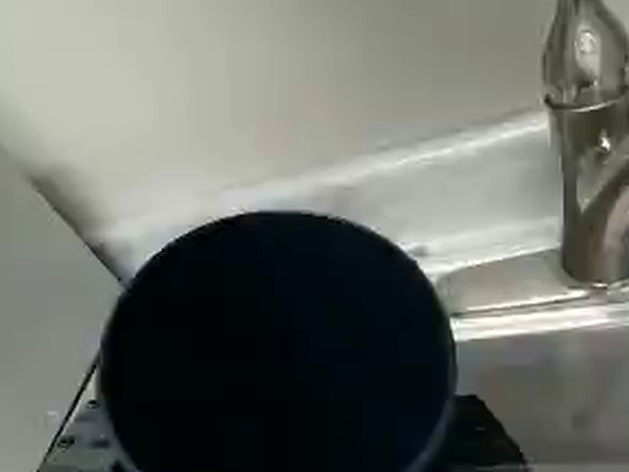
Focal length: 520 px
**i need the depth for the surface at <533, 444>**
Around 0.476 metres.

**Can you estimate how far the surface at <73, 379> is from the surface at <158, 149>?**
The distance is about 0.250 metres.

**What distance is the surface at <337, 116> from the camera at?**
Roughly 0.490 metres from the viewpoint.

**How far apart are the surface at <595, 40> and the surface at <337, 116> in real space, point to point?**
Estimated: 0.227 metres.

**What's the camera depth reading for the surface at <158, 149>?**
The depth is 0.542 metres.

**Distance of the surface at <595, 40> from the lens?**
Estimated at 0.306 metres.

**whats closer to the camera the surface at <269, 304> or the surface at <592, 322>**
The surface at <269, 304> is closest.

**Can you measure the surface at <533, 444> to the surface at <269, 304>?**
Close to 0.422 metres.

